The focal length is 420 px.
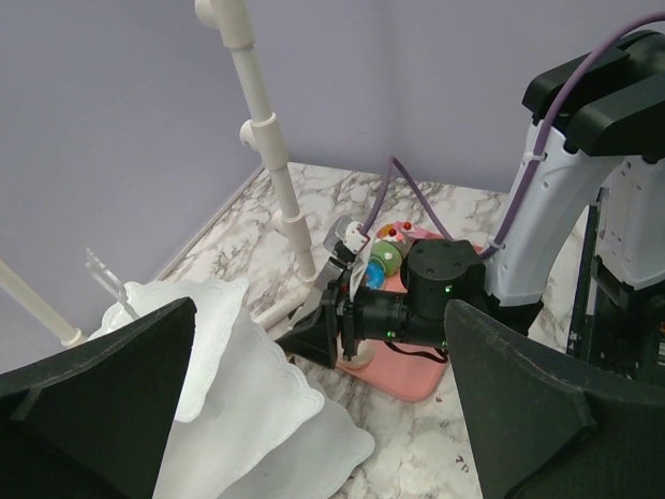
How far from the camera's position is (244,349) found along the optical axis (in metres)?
0.512

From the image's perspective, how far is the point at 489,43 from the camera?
0.680 m

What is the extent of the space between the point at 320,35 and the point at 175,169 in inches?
15.03

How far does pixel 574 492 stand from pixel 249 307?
695 millimetres

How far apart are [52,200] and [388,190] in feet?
1.981

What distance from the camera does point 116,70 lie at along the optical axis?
689 mm

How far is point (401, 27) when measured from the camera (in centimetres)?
72.7

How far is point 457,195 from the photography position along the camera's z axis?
0.840 meters

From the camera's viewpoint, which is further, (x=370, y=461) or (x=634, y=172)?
(x=370, y=461)

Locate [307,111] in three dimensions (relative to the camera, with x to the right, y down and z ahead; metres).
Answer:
(-0.057, -0.312, 0.955)

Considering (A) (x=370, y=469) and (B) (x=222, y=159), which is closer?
(A) (x=370, y=469)

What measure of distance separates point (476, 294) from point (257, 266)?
0.484 m

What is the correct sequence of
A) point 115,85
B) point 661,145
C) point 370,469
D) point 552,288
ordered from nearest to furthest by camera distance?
point 661,145, point 370,469, point 552,288, point 115,85

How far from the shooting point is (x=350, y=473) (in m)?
0.502

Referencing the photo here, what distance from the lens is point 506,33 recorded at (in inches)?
25.94

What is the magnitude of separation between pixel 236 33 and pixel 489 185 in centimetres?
61.3

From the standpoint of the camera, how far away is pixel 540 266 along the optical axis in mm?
394

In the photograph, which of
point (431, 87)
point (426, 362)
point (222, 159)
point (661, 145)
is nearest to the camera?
point (661, 145)

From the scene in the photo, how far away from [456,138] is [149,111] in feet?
1.903

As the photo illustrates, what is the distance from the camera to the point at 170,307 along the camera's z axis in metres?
0.134

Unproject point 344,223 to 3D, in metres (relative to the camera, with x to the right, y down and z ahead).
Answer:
(0.013, -0.026, 0.431)

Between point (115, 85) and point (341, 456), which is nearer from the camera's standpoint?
point (341, 456)

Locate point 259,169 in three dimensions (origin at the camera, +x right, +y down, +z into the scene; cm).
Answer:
(-18.1, -19.8, 104.3)
